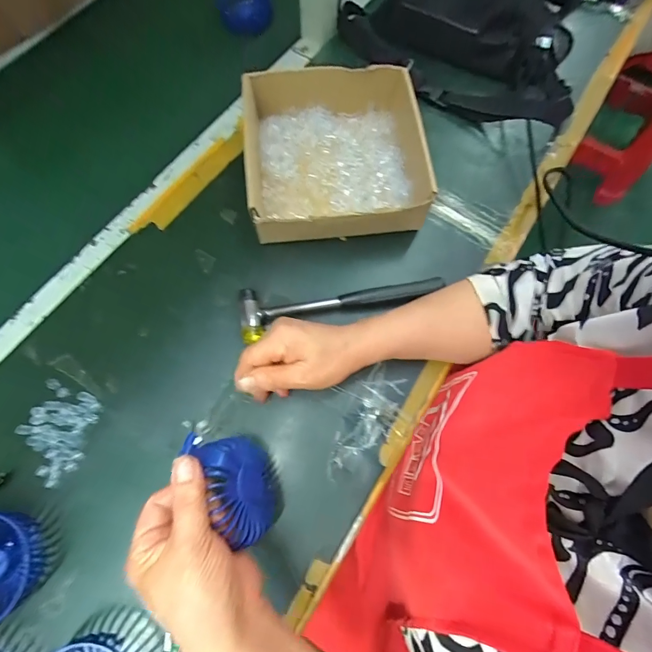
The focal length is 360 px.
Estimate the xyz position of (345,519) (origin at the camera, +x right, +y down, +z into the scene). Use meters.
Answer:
(0.019, 0.190, 0.351)

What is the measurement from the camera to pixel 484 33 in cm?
48.4

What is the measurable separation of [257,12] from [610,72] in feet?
1.757

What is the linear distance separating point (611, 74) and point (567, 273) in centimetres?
43.8

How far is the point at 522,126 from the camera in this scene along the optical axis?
477 millimetres

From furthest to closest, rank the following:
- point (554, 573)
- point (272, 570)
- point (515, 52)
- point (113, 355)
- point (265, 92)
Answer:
point (515, 52) → point (265, 92) → point (113, 355) → point (272, 570) → point (554, 573)

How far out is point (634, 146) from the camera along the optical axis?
1.100 m

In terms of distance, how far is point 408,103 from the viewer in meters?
0.421

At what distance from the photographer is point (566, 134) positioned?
0.507m

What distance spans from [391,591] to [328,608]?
10.5 cm

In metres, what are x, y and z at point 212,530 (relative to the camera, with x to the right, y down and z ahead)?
(-0.081, 0.146, 0.255)

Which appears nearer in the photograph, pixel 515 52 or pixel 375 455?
pixel 375 455

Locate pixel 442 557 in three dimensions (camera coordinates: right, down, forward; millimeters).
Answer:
(86, 170, 262)

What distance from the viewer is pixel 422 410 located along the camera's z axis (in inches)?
15.23

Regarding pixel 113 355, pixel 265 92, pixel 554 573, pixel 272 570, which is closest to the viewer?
pixel 554 573

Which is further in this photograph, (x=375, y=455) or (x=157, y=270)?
(x=157, y=270)

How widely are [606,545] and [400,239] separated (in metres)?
0.350

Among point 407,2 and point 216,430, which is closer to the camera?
point 216,430

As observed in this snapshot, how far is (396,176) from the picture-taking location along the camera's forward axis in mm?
453

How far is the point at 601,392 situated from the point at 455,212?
292mm

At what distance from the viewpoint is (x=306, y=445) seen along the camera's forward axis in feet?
1.219

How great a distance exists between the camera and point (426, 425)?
0.403m

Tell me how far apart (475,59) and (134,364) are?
1.979 feet
